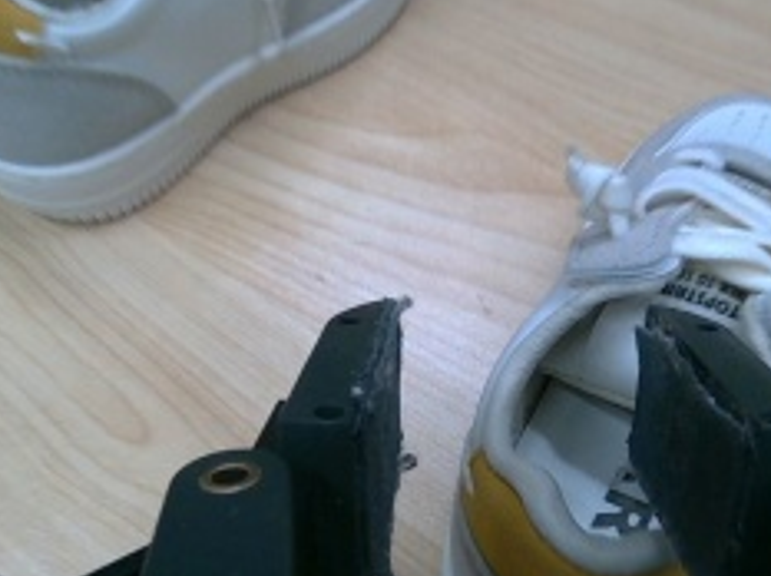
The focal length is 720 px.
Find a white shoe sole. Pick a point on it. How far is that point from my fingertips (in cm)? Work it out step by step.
Where the fingertips would meet: pixel (519, 379), depth ≈ 11.2 cm
White shoe sole: pixel (90, 190), depth ≈ 19.6 cm
Forward = object depth - fingertip depth = 19.6 - 11.2 = 8.4 cm
Right of the fingertips ≈ -11.1 cm
Down from the fingertips ≈ -4.7 cm
Straight-line distance = √(forward² + right² + down²) = √(8.4² + (-11.1)² + (-4.7)²) = 14.7 cm
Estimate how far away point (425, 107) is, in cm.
23.5
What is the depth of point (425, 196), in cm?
21.6
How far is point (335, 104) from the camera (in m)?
0.23
